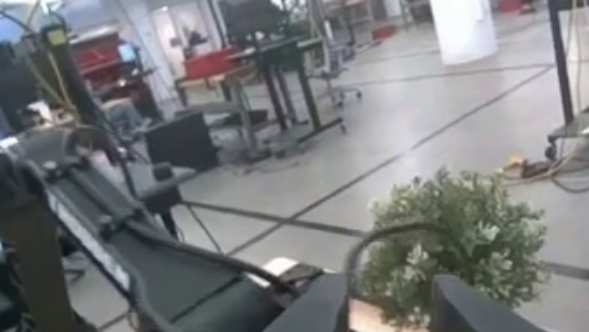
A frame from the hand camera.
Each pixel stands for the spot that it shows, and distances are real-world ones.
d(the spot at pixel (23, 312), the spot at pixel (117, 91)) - 15.7 ft.
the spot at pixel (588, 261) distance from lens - 7.2 ft.
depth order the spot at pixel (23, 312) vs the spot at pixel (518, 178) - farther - The spot at pixel (518, 178).
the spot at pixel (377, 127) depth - 16.7 ft.
